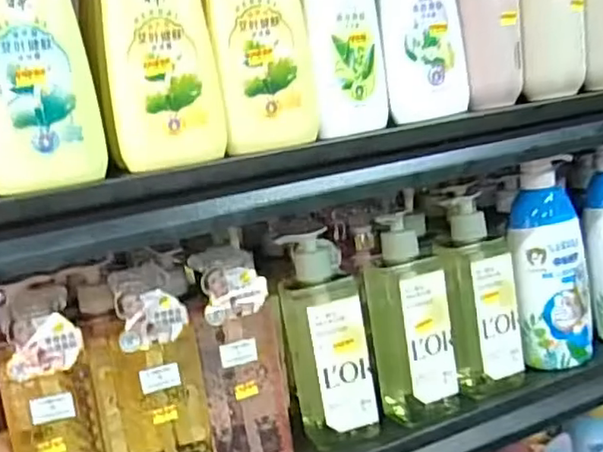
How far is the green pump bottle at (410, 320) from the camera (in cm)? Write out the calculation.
Edge pixels: (392, 213), (423, 421)
Physical size: about 21.6 cm
Size in the image = sqrt((423 - 392)^2 + (421 - 213)^2) = 210 px
Focal length: about 610 px
Depth = focal length * physical size / size in the image = 610 * 21.6 / 210 = 62.7 cm
